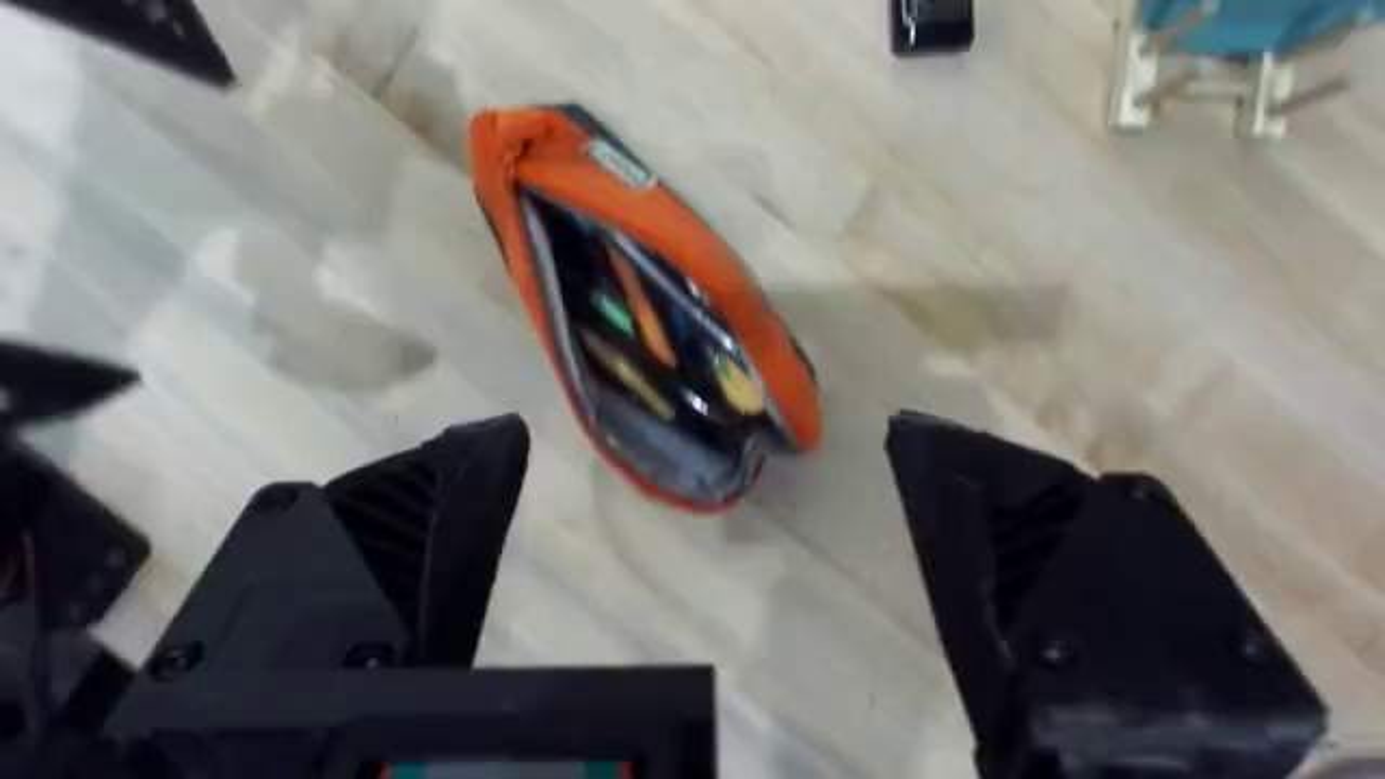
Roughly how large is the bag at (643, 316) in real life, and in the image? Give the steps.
True size ≈ 21.5 cm
Edges: (507, 111), (752, 479)
Size in pixels = sqrt((752 - 507)^2 + (479 - 111)^2) = 442 px
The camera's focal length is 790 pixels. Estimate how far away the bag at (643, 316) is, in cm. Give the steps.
Depth = focal length * true size / size in pixels = 790 * 21.5 / 442 = 38.4 cm
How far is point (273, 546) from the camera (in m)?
0.130
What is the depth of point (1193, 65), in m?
0.400
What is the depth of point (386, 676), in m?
0.100
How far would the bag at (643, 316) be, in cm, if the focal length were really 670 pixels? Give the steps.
Depth = focal length * true size / size in pixels = 670 * 21.5 / 442 = 32.6 cm
